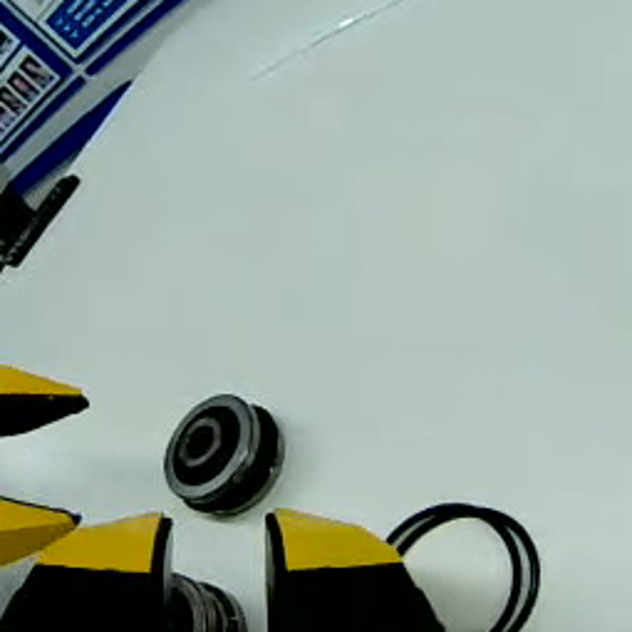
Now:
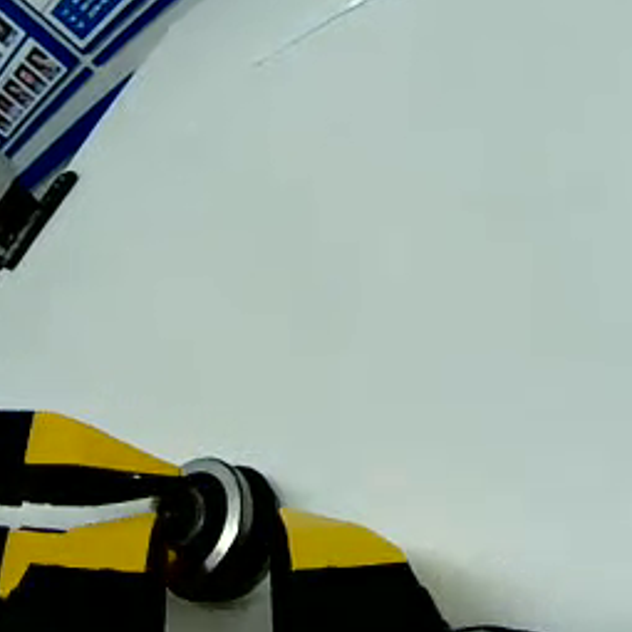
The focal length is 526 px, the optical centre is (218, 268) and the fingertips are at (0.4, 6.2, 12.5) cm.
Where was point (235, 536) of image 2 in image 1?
[243, 459]
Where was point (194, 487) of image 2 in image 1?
[210, 416]
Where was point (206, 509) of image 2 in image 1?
[220, 435]
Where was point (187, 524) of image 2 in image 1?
[199, 448]
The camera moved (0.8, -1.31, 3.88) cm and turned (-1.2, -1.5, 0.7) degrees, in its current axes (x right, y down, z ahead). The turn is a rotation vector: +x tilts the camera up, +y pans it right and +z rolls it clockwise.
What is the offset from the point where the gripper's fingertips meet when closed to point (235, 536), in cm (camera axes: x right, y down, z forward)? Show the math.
Same point in image 1: (243, 459)
Lens distortion: too large to triangulate
Estimated depth ≈ 12.3 cm
Right of the camera ≈ 0.4 cm
Down from the camera ≈ 6.9 cm
Offset = (right, down, depth) − fingertips = (0.4, 6.9, 12.3) − (0.4, 6.2, 12.5) = (0.0, 0.7, -0.2) cm
Between the fingers? yes
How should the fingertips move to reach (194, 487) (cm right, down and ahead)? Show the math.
Same point in image 1: (210, 416)
Lens distortion: too large to triangulate
Estimated depth ≈ 14.0 cm
Right of the camera ≈ -0.7 cm
Down from the camera ≈ 6.2 cm
Offset = (right, down, depth) − fingertips = (-0.7, 6.2, 14.0) − (0.4, 6.2, 12.5) = (-1.1, 0.0, 1.5) cm
Between the fingers? maybe
